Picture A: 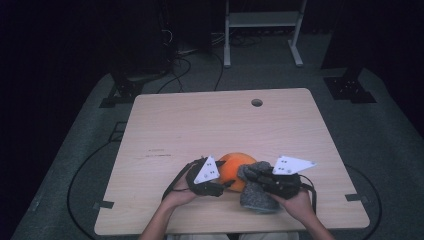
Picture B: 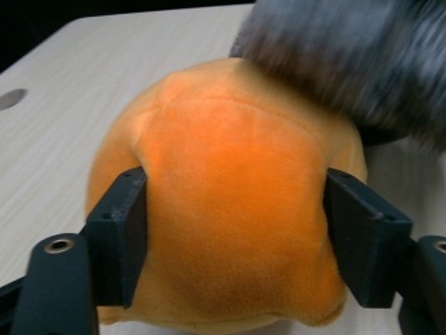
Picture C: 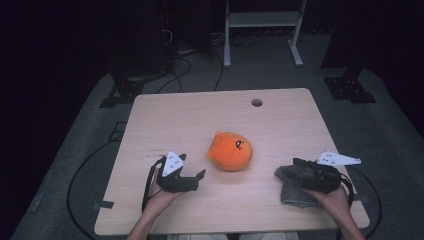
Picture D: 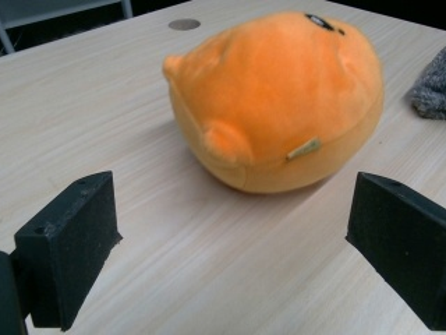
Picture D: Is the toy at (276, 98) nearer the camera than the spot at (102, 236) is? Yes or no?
no
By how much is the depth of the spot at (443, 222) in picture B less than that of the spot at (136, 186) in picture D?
4.9 cm
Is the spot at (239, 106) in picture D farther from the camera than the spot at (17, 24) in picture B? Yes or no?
no
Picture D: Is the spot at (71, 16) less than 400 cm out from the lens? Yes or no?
yes
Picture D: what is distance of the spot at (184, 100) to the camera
around 18.1 cm
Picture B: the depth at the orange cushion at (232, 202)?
around 8.1 cm
